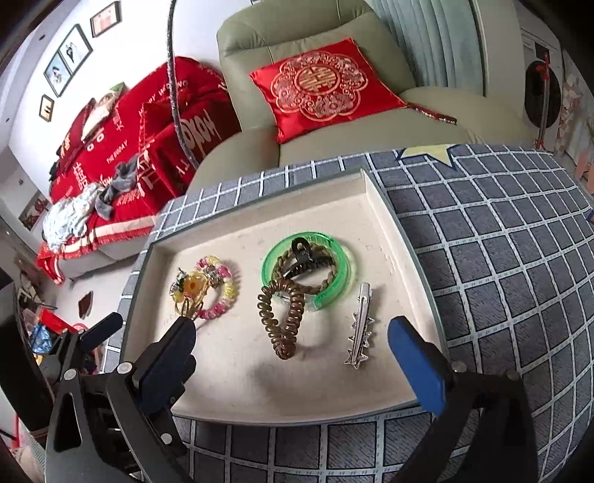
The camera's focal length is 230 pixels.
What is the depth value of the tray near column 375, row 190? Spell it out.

Twenty centimetres.

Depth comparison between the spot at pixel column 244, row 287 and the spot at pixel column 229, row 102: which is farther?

The spot at pixel column 229, row 102.

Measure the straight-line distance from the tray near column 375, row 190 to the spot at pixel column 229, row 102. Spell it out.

One hundred twenty-one centimetres.

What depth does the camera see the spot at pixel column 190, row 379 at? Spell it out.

Eighteen centimetres.

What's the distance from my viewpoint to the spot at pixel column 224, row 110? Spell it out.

One hundred one centimetres.

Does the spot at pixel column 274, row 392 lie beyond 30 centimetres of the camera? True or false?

False.

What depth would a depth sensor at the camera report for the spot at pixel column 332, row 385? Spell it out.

Fourteen centimetres.

